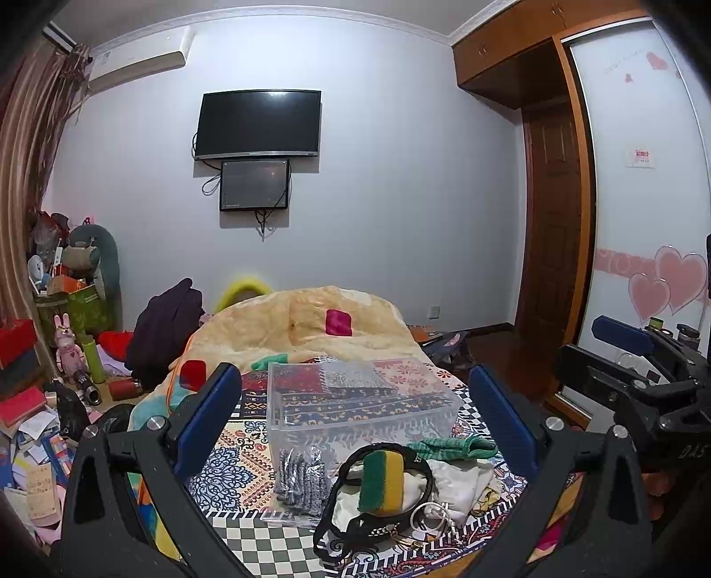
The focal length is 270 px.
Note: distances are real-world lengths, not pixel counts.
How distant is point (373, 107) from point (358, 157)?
381 millimetres

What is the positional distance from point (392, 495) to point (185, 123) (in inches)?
73.55

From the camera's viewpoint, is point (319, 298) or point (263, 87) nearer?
point (319, 298)

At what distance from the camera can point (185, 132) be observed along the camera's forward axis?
120.0 cm

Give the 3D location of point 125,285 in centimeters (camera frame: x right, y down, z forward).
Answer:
(-146.7, -1.0, 128.1)

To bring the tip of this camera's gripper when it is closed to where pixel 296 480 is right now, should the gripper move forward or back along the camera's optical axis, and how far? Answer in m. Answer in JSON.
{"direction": "forward", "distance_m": 0.094}

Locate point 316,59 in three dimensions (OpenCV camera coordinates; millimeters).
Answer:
(-258, -1475, 1299)

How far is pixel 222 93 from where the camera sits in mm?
1144

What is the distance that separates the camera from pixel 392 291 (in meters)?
1.802

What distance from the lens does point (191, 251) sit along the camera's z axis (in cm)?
138.6

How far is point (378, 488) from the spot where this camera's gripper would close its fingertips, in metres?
0.155

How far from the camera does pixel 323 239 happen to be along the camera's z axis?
159.9cm

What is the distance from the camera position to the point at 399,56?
4.670 ft

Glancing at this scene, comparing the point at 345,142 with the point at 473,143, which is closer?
the point at 345,142

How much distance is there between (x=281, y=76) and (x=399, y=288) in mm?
1602

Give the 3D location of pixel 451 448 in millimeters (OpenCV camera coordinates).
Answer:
(109, 184, 259)

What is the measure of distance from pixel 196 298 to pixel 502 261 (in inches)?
84.20

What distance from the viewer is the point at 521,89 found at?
1373 mm

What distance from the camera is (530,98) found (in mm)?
1458

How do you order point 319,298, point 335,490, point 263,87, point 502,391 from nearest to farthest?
point 502,391
point 335,490
point 319,298
point 263,87

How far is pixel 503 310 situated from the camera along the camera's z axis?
84.90 inches

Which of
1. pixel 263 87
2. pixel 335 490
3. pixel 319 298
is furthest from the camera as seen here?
pixel 263 87

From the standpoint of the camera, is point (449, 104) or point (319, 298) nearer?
point (319, 298)

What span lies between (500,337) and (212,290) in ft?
7.247

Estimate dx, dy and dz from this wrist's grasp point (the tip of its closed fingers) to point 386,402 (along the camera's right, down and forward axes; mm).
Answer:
(53, 163, 309)

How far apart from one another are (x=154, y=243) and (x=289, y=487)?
1643 mm

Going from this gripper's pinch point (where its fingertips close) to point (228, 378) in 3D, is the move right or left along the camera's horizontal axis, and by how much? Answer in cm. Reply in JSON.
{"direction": "left", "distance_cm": 5.1}
